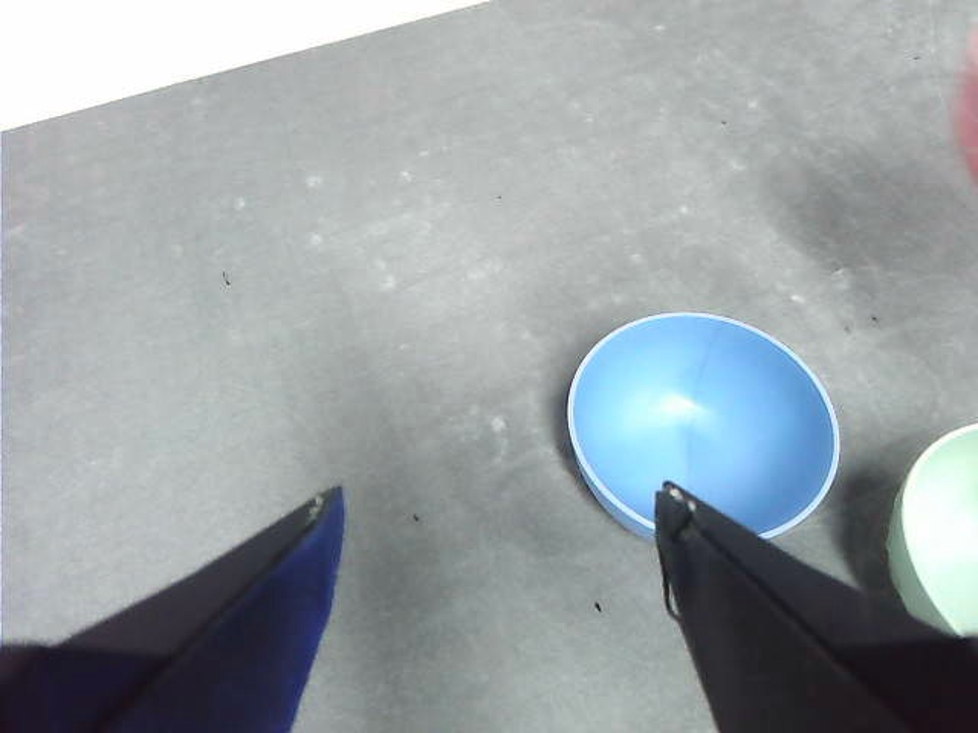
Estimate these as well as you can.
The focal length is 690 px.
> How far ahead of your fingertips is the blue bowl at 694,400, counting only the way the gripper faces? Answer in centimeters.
Only counting the approach direction, the blue bowl at 694,400 is forward of the fingertip plane by 31.3 cm.
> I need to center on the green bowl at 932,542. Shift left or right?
Horizontally, the green bowl at 932,542 is offset from the gripper to the right.
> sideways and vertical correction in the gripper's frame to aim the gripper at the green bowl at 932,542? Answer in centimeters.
The in-plane displacement from the gripper axis to the green bowl at 932,542 amounts to 26.1 cm right and 17.5 cm down.
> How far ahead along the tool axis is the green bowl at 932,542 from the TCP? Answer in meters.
Along where the gripper points, the separation between its tips and the green bowl at 932,542 is 0.243 m.
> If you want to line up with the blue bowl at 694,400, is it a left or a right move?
Relative to the end effector, the blue bowl at 694,400 falls on the right.
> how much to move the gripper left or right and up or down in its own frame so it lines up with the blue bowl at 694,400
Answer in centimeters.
The sideways and vertical offset from the gripper's axis to the blue bowl at 694,400 is 13.0 cm right and 11.2 cm down.
